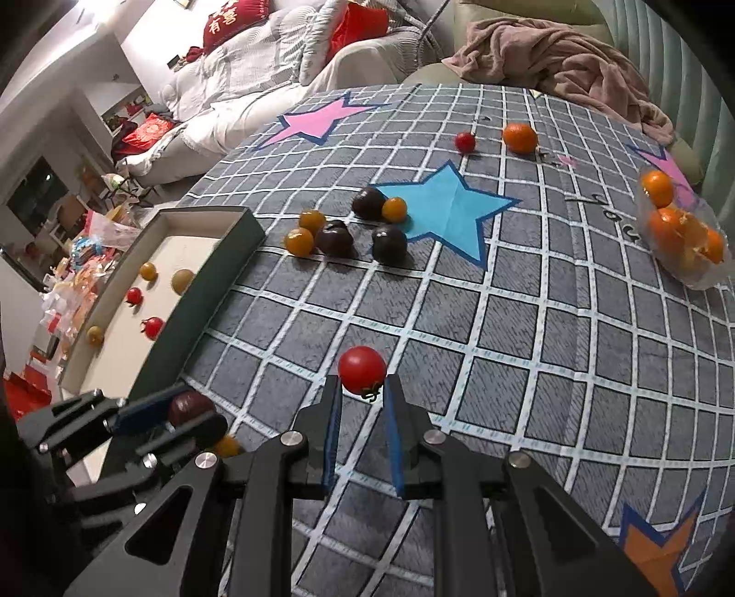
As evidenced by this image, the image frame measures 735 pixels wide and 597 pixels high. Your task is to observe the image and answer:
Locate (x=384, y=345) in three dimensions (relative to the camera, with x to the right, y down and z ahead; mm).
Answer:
(14, 18, 163)

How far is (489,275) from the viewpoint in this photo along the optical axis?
0.168 m

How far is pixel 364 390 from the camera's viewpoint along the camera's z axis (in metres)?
0.117

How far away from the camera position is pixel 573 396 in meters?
0.118

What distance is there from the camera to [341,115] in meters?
0.374

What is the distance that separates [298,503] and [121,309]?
32.0 centimetres

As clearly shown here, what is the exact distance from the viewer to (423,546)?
0.101m

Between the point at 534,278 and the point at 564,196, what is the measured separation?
0.358ft

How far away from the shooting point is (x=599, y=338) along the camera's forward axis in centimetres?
12.6

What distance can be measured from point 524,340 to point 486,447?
6.4 cm

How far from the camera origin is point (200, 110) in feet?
4.930

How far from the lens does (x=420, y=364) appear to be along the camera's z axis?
0.151m

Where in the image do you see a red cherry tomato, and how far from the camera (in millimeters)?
(362, 370), 115 millimeters

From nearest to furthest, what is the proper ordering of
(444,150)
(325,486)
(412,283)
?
(325,486)
(412,283)
(444,150)

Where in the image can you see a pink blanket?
(565, 59)

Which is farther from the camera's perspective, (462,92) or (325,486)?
(462,92)

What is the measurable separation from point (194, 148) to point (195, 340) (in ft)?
5.323

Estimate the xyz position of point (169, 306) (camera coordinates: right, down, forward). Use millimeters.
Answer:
(-186, -7, 230)

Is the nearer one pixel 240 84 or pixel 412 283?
pixel 412 283
